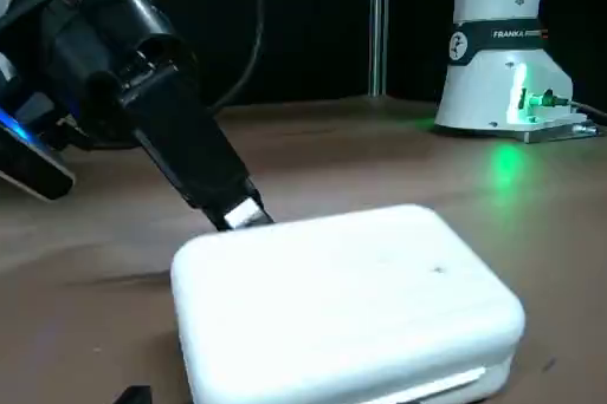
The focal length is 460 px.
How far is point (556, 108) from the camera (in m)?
0.629
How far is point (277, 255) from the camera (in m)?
0.159
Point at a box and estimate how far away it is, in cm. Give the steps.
Position in the image: (343, 318)
Endpoints: (185, 362), (516, 296)
Apparent span = sqrt((516 - 185)^2 + (362 - 296)^2) = 338 px
Real span ≈ 10.6 cm
Distance = focal length * real span / apparent span = 460 * 10.6 / 338 = 14.4 cm
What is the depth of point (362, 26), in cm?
125.3
